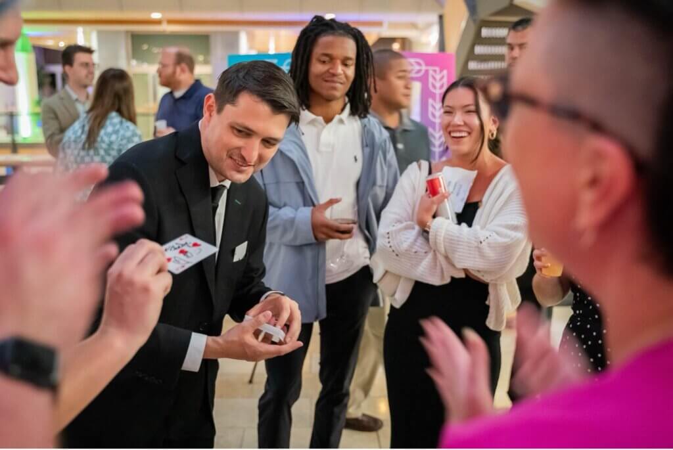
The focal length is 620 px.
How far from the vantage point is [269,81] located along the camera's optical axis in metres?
1.89

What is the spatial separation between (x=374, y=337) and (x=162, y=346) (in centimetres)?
205

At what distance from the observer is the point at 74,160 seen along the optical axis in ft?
12.2

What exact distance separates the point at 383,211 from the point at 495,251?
1.64 feet

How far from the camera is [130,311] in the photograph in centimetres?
101

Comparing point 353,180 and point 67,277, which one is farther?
point 353,180

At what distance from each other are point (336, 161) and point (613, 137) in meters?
2.18

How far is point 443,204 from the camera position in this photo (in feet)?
7.54

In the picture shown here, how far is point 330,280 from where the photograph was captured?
269 centimetres

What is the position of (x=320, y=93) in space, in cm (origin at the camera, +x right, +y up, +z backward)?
(-7, 57, -269)

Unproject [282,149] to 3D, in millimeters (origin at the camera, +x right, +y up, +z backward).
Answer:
(-225, 314, -2588)

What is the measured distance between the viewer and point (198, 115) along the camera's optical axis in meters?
4.64

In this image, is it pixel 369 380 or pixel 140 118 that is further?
pixel 140 118

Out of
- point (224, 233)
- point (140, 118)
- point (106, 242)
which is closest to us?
point (106, 242)

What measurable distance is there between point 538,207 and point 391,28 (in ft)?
37.2

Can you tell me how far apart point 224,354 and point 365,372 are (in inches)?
76.6

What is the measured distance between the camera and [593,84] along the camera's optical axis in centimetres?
57

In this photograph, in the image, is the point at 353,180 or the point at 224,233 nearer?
the point at 224,233

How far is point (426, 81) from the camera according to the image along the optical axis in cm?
509

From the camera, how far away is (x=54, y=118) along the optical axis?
15.6 ft

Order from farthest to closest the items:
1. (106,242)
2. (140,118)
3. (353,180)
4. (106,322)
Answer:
(140,118) > (353,180) > (106,322) > (106,242)

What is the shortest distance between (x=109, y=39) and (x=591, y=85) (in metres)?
11.9

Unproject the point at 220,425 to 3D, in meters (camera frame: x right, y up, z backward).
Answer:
(-0.62, -1.08, -3.35)
